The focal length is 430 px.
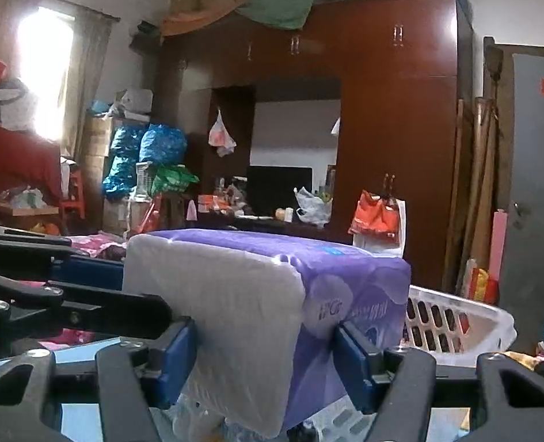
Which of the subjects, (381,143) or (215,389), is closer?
(215,389)

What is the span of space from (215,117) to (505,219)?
2332 mm

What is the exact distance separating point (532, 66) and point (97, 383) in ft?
9.73

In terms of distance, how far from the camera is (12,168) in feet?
8.88

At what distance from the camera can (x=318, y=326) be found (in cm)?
13.8

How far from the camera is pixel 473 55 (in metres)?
2.68

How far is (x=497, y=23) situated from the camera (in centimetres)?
258.6

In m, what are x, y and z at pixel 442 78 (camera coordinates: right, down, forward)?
(1.023, -0.856, 2.346)

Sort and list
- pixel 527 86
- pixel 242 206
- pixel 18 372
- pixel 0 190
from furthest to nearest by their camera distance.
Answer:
pixel 242 206 → pixel 0 190 → pixel 527 86 → pixel 18 372

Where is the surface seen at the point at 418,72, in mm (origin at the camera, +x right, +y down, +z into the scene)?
(896, -912, 2425)

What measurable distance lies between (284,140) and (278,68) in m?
0.71

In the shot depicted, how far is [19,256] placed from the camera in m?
0.20

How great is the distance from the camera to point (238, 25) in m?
3.24

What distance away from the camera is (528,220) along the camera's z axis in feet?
7.64

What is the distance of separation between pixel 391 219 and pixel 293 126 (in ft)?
4.58

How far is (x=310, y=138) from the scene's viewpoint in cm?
341.8

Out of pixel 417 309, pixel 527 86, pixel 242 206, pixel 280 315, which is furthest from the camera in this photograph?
pixel 242 206

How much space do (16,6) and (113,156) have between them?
1640 millimetres

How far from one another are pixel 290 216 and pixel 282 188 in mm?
298

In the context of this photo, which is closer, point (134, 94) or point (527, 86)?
point (527, 86)

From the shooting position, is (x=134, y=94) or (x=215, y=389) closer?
(x=215, y=389)

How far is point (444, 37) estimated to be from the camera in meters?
2.32

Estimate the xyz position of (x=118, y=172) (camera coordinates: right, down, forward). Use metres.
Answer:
(-1.254, -0.401, 3.368)
